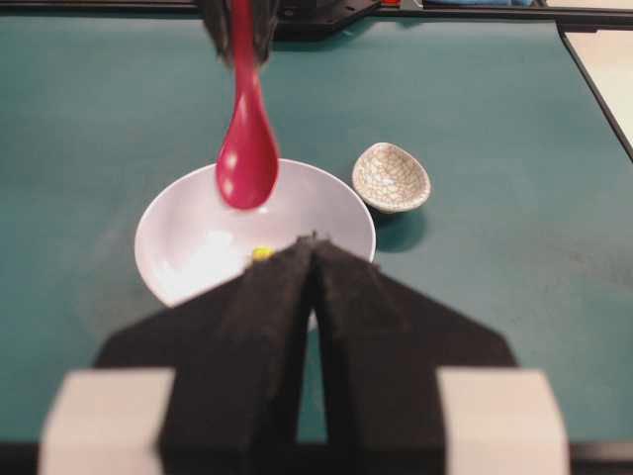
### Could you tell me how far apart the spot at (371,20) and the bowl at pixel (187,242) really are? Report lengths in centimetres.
around 36.1 cm

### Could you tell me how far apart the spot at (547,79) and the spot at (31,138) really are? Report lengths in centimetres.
around 41.9 cm

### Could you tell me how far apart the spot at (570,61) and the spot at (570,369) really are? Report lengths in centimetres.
around 34.6 cm

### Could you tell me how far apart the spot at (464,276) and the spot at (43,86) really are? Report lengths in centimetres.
around 36.4 cm

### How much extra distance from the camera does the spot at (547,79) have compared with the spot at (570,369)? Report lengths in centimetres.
around 21.9 cm

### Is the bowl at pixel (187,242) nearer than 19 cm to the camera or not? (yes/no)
no

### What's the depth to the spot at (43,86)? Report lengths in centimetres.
around 50.5 cm

